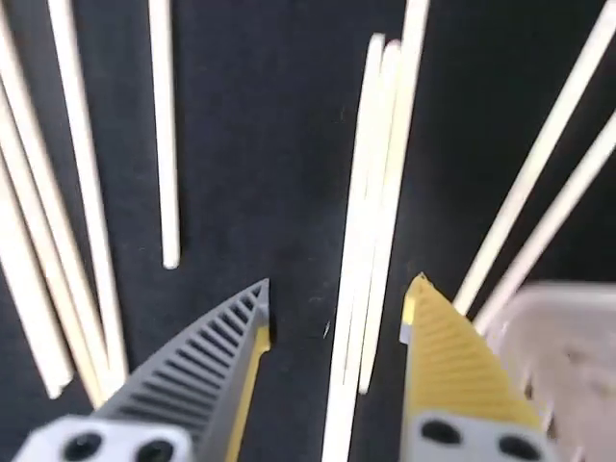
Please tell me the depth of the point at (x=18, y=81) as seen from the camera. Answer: 13.9 centimetres.
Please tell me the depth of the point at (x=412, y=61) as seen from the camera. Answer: 13.5 centimetres.
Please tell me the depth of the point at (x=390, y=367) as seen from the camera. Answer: 18.1 centimetres.
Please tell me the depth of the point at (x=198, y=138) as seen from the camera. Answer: 14.6 centimetres.
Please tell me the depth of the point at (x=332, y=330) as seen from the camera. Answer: 17.4 centimetres.
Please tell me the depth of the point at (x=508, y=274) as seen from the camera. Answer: 16.2 centimetres.
